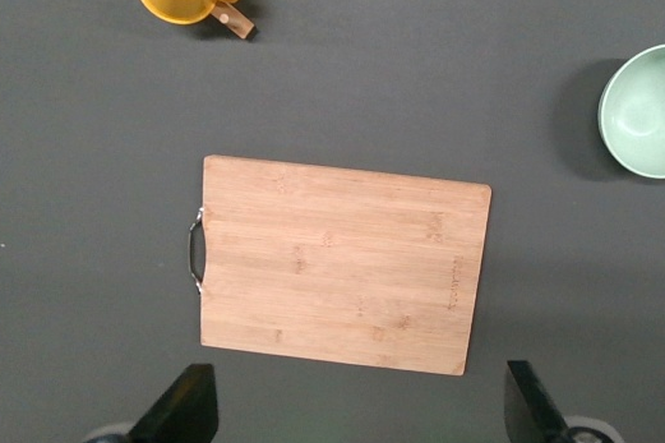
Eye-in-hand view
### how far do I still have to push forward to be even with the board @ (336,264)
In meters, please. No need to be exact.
0.42

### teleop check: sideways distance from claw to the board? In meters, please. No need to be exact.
0.06 left

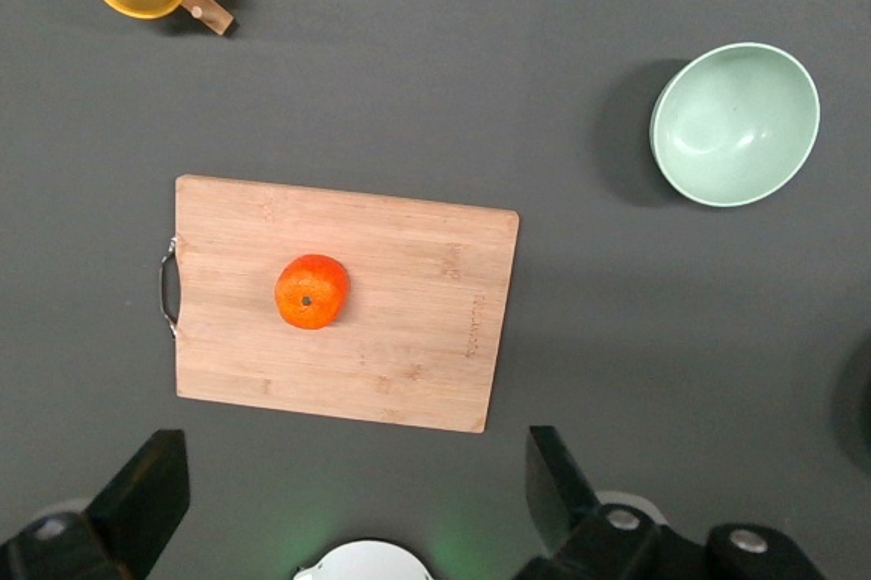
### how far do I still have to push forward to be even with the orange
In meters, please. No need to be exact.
0.36

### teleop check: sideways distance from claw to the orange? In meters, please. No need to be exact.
0.06 left

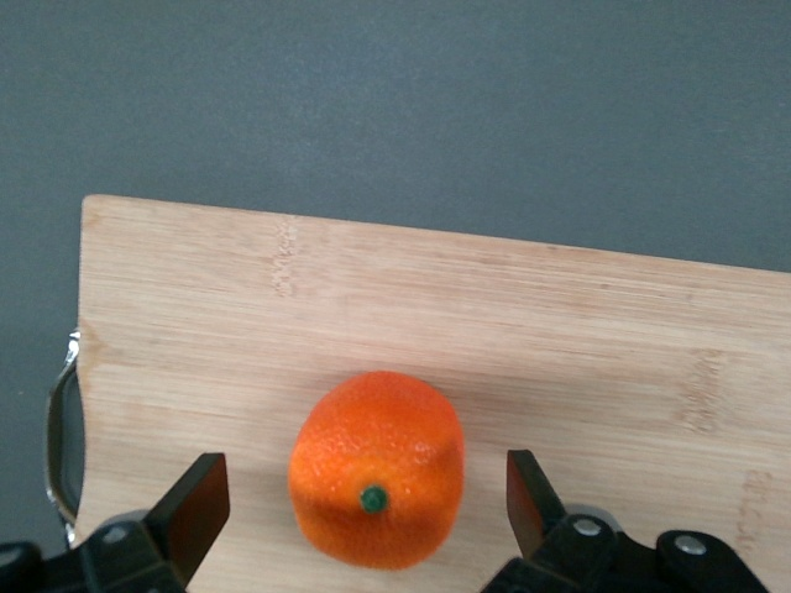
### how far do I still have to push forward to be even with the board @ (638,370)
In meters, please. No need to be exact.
0.04

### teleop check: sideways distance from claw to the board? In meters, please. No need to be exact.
0.11 right

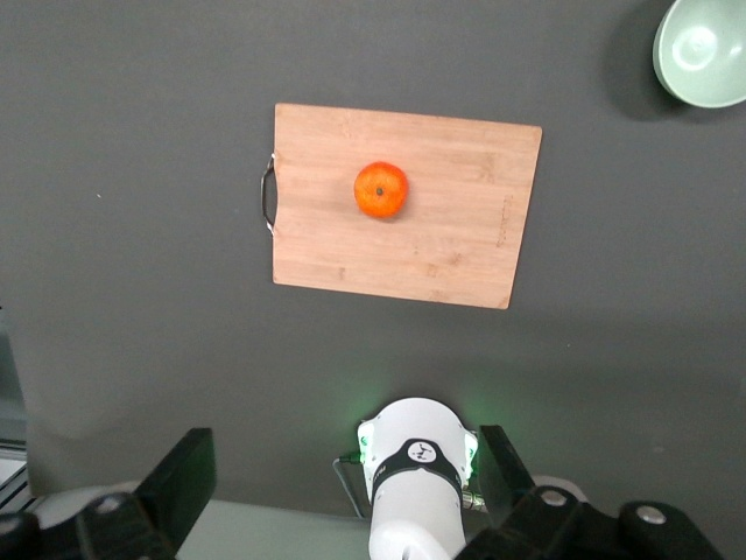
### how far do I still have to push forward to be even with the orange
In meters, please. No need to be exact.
0.38

